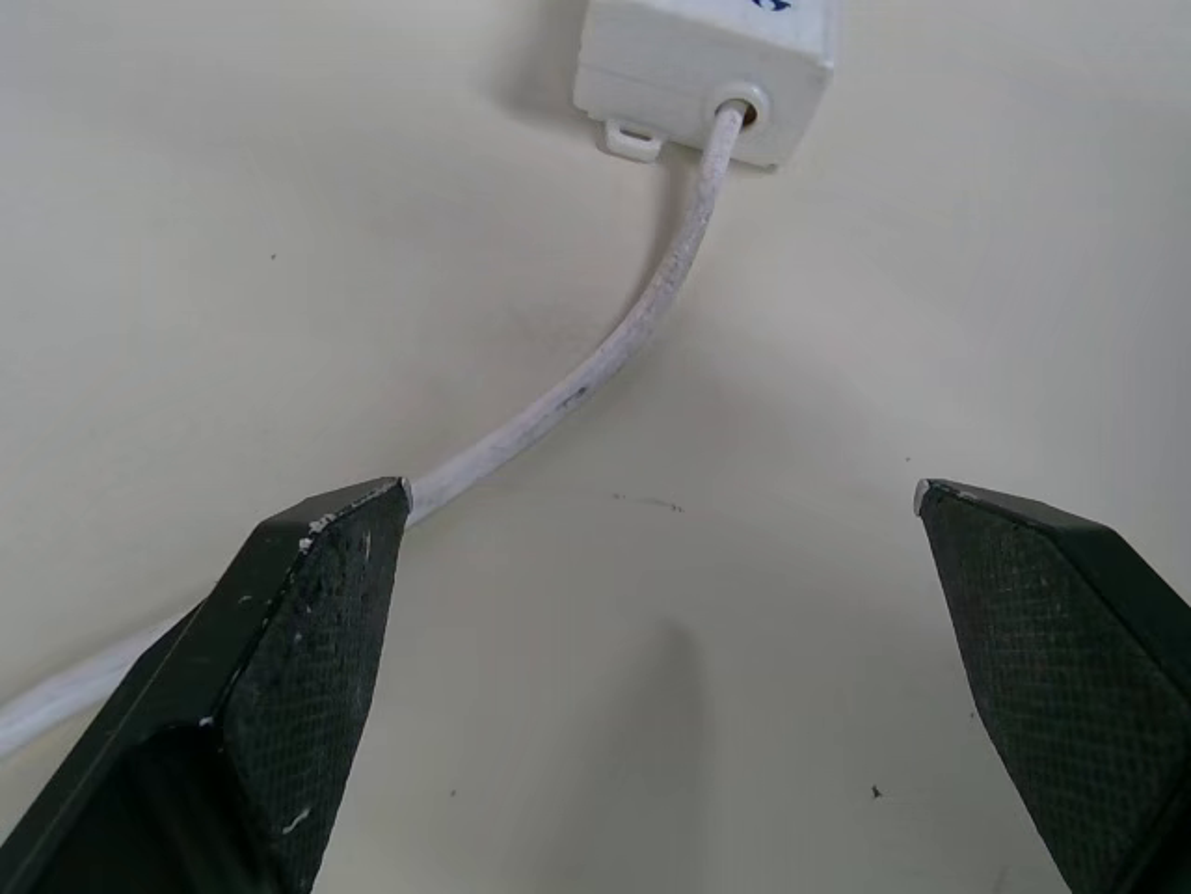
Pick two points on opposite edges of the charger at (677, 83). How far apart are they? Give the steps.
True span ≈ 5.3 cm
Endpoints: (575, 83), (829, 83)
Apparent span = 829 - 575 = 254 px
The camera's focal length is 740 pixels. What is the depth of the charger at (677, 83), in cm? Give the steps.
Distance from the camera = focal length × true span / apparent span = 740 × 5.3 / 254 = 15.4 cm
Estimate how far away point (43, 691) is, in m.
0.099
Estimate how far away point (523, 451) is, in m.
0.128
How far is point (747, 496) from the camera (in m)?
0.133
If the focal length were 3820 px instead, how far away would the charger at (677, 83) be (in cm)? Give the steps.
Distance from the camera = focal length × true span / apparent span = 3820 × 5.3 / 254 = 79.7 cm
